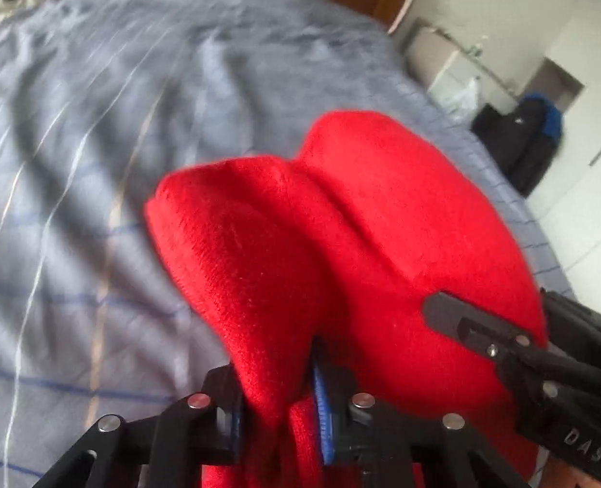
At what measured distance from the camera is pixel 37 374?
100 mm

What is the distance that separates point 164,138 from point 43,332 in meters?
0.192

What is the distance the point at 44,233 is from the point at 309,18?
1.135m

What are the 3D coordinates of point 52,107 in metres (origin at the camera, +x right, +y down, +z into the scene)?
(-0.258, -0.155, 0.210)

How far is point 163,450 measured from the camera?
0.166ft

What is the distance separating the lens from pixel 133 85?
27.8cm

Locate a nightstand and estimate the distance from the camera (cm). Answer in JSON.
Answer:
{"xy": [444, 63], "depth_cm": 122.5}

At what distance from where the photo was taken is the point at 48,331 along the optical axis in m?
0.116

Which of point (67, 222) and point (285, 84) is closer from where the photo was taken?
point (67, 222)

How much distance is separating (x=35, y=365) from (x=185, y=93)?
31.6 cm

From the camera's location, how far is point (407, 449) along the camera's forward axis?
5.5 centimetres

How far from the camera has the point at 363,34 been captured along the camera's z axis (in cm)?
104.2

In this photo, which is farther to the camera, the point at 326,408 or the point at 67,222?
the point at 67,222

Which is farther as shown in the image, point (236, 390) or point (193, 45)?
point (193, 45)

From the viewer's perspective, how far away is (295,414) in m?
0.089

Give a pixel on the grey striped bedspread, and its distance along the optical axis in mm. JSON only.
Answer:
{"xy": [30, 180], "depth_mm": 156}

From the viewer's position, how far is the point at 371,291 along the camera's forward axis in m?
0.138

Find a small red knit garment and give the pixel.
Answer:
(368,256)

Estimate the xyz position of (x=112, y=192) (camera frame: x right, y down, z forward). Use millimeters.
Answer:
(-134, -40, 181)

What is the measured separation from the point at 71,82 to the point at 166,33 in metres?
0.293
